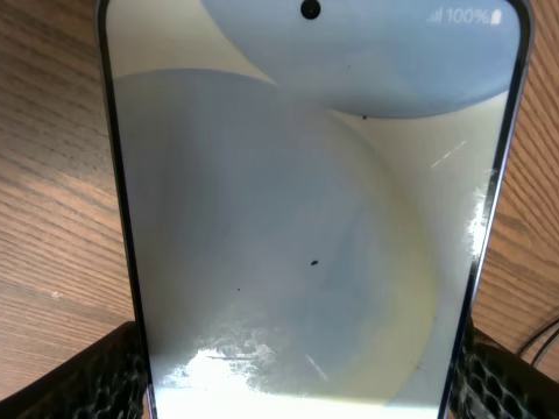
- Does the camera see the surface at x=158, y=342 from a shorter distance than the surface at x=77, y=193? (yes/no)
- Yes
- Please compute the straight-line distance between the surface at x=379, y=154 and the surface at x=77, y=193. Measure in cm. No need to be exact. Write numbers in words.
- Fifteen centimetres
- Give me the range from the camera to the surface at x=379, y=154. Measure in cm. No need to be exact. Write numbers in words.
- Seven centimetres
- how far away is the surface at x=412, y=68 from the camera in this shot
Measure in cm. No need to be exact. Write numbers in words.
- Six centimetres
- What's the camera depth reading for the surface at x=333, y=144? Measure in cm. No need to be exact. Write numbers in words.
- Seven centimetres
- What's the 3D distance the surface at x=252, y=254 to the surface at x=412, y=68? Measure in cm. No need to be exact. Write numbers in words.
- Five centimetres
